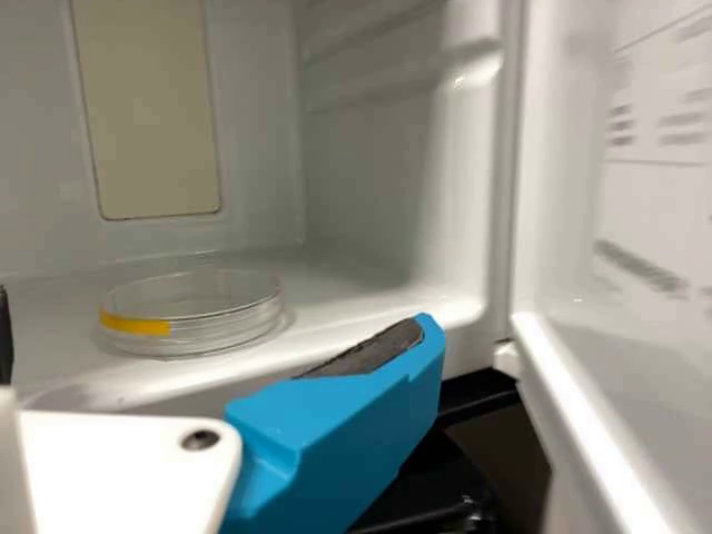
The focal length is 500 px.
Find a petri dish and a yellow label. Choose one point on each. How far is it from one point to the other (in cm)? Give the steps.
Petri dish: pixel (246, 310), depth ≈ 24.2 cm
Yellow label: pixel (141, 327), depth ≈ 23.0 cm
Difference in the image plane ≈ 4.5 cm
Depth difference = 24.2 - 23.0 = 1.2 cm
Distance = sqrt(difference in the image plane^2 + depth difference^2) = sqrt(4.5^2 + 1.2^2) = 4.7 cm
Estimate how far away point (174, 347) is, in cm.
22.6
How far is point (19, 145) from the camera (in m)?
0.39
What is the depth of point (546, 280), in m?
0.25
